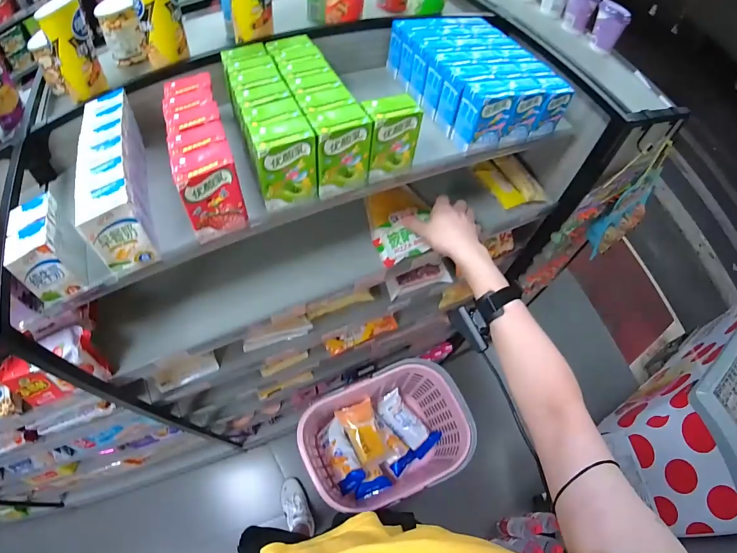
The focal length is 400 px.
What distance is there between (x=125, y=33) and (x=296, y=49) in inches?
13.08

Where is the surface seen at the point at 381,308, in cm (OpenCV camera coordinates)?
(2.8, 7.0, 85.4)

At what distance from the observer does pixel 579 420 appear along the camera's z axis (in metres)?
0.387

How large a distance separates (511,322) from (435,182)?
345mm

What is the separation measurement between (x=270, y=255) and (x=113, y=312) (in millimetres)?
291

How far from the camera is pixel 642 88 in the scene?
0.664 m

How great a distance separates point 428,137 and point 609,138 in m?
0.350

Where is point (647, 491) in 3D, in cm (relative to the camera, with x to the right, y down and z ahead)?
(128.7, 95.1, 125.7)

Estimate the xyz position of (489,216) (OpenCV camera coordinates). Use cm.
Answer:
(23.5, -11.6, 73.4)

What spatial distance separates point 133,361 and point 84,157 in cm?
32.8

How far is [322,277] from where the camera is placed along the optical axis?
0.696 metres

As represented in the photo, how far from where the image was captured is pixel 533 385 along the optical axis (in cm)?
44.2

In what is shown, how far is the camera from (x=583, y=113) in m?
0.637

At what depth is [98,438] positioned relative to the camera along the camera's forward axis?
2.289ft

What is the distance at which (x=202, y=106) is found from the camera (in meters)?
0.419

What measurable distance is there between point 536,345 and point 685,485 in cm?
147.1

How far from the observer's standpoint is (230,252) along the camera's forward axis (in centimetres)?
63.5

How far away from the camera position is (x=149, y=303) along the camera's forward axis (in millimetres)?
575
